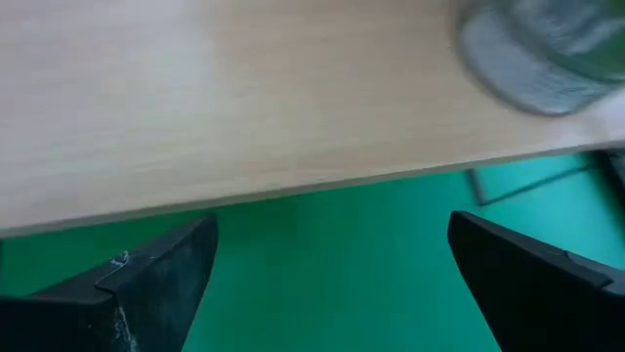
The range from the camera to the spot at pixel x=124, y=144 is 5.4 in.
Measured from the camera, the spot at pixel x=144, y=275 is 2.6 in away.
The range from the camera to the spot at pixel x=109, y=149 is 5.3 in.
The spot at pixel x=127, y=226 sits 9.8 in from the camera.
Depth comparison of the spot at pixel x=241, y=235 and the spot at pixel x=559, y=222: the farther is the spot at pixel x=559, y=222.
In this image, the depth of the spot at pixel x=555, y=337 is roughly 2.6 in.
